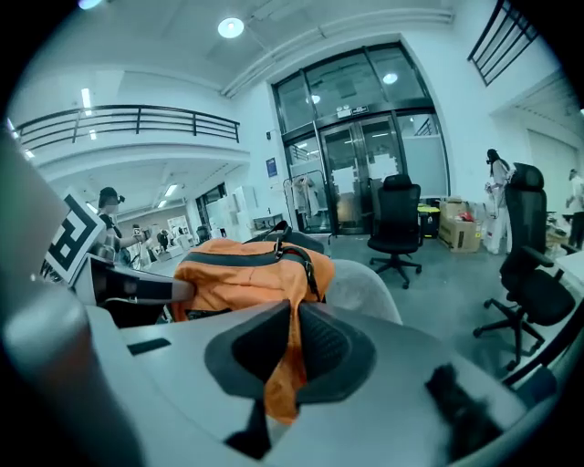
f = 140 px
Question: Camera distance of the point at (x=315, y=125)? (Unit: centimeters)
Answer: The point at (x=315, y=125) sits about 258.8 centimeters away.

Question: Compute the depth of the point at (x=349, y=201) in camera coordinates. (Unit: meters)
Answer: Depth: 2.827 meters.

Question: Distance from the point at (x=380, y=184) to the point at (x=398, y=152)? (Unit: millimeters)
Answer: Approximately 746 millimeters.

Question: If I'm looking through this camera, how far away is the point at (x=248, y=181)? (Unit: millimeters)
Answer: Looks like 3651 millimeters.

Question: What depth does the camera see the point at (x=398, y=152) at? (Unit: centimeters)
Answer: The camera is 208.1 centimeters from the point at (x=398, y=152).

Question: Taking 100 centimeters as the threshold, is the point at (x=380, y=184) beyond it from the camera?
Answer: yes

